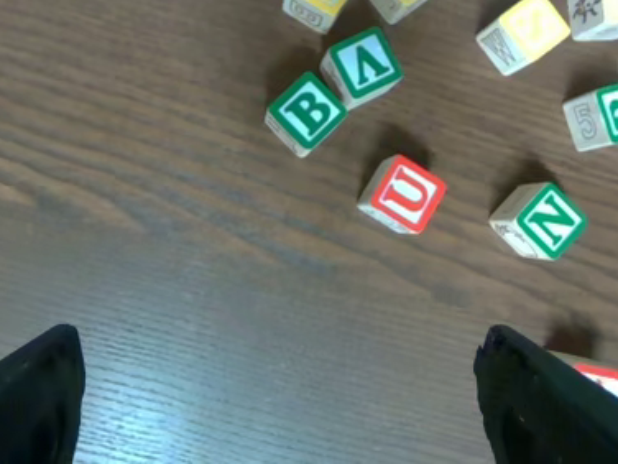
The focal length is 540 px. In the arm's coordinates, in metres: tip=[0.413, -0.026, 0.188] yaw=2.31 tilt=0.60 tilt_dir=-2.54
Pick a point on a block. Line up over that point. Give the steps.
Block: at (401, 194)
Where the gripper would land: (241, 278)
Error right in the picture ≈ 0.078 m
Error up in the picture ≈ 0.044 m
Picture right, in the arm's axes = (cos(yaw), sin(yaw)) = (cos(2.31), sin(2.31)) = (-0.674, 0.739)
Picture up, in the arm's axes = (-sin(yaw), cos(yaw)) = (-0.739, -0.674)
Move = error right × picture right + error up × picture up = 0.078 × (-0.674, 0.739) + 0.044 × (-0.739, -0.674) = (-0.085, 0.028) m
New position = tip + move = (0.413, -0.026) + (-0.085, 0.028) = (0.328, 0.002) m
Distance to move = √((-0.085)² + 0.028²) = 0.089 m
Lined up already (within 0.02 m)? 0.089 ≥ 0.02, so no
